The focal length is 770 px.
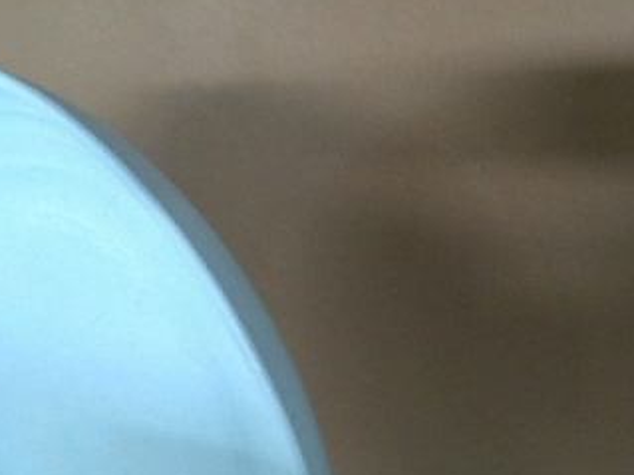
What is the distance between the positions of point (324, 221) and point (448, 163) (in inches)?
2.17

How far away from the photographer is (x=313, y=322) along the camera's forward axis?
30.1 centimetres

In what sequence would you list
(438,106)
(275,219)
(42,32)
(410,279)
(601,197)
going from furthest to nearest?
(42,32), (275,219), (410,279), (438,106), (601,197)

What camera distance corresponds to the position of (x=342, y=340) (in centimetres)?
29.5

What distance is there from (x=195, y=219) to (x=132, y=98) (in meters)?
0.197

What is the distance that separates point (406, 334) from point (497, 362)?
3.6 centimetres

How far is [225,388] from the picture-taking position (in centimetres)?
19.7

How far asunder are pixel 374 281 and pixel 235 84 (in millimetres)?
91

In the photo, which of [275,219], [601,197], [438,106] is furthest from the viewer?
[275,219]

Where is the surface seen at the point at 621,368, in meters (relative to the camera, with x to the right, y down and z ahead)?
(0.098, 0.042, 0.239)

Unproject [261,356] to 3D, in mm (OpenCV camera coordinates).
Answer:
(-10, 21, 136)

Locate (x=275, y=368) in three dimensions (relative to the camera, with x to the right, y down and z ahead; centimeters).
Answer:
(-0.7, 2.4, 13.9)

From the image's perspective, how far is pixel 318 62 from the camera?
274mm

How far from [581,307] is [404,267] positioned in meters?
0.064

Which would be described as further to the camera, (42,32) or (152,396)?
(42,32)

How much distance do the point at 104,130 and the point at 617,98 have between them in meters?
0.148

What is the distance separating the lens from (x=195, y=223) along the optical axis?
0.144 m

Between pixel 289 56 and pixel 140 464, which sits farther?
pixel 289 56

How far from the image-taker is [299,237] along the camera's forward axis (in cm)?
29.6

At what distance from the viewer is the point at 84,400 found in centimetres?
22.2

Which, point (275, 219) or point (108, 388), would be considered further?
point (275, 219)

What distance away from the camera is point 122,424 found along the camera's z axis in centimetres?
21.7

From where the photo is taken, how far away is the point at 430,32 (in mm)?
249
